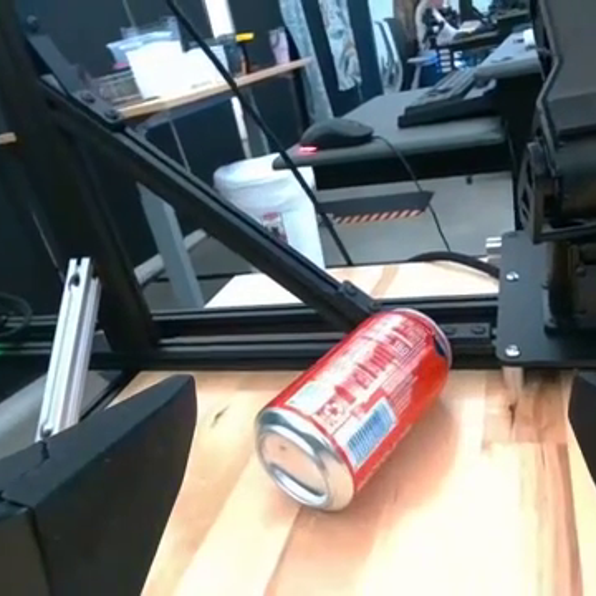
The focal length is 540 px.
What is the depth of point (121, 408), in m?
0.086
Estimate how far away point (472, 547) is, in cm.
24.7
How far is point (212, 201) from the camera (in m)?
0.371
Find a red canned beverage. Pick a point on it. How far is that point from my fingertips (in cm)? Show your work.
Where the fingertips would meet: pixel (389, 393), depth ≈ 10.9 cm
Red canned beverage: pixel (356, 406), depth ≈ 26.3 cm
Ahead = object depth − fingertip depth = 26.3 − 10.9 = 15.4 cm
Right of the fingertips ≈ -0.1 cm
Down from the fingertips ≈ 3.3 cm
Straight-line distance = √(ahead² + right² + down²) = √(15.4² + (-0.1)² + 3.3²) = 15.7 cm
